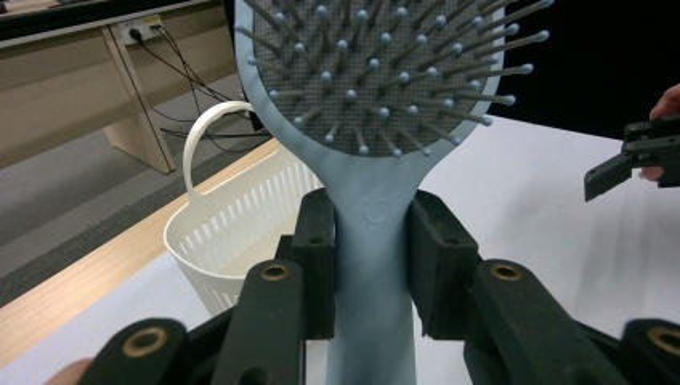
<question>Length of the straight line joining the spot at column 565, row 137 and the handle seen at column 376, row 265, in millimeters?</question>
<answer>501 millimeters</answer>
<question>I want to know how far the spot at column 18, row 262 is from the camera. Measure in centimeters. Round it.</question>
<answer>132 centimeters</answer>
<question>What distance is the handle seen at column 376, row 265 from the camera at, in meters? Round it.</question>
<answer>0.09 meters</answer>
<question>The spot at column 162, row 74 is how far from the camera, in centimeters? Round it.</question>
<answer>156 centimeters</answer>
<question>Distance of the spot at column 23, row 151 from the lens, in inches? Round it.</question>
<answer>49 inches</answer>
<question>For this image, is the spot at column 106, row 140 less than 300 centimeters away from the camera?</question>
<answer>yep</answer>
